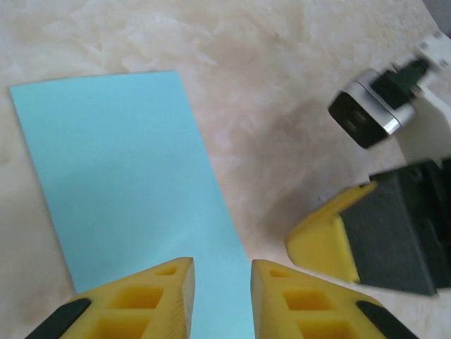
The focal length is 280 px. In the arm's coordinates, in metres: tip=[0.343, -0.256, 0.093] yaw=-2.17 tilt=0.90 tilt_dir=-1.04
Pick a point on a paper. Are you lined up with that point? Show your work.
Paper: pixel (130, 186)
Where the gripper would land if it went straight down: (157, 270)
Offset right in the image ≈ -0.021 m
Offset up in the image ≈ 0.046 m
Image right, in the arm's axes = (cos(yaw), sin(yaw)) = (cos(-2.17), sin(-2.17)) = (-0.564, -0.826)
Image up, in the arm's axes = (-sin(yaw), cos(yaw)) = (0.826, -0.564)
Move = offset right × image right + offset up × image up = -0.021 × (-0.564, -0.826) + 0.046 × (0.826, -0.564) = (0.050, -0.009) m
Target = tip + move = (0.343, -0.256) + (0.050, -0.009) = (0.393, -0.265) m
Distance to move = √(0.050² + (-0.009)²) = 0.051 m
Lined up (within 0.02 m)? 0.051 ≥ 0.02, so no
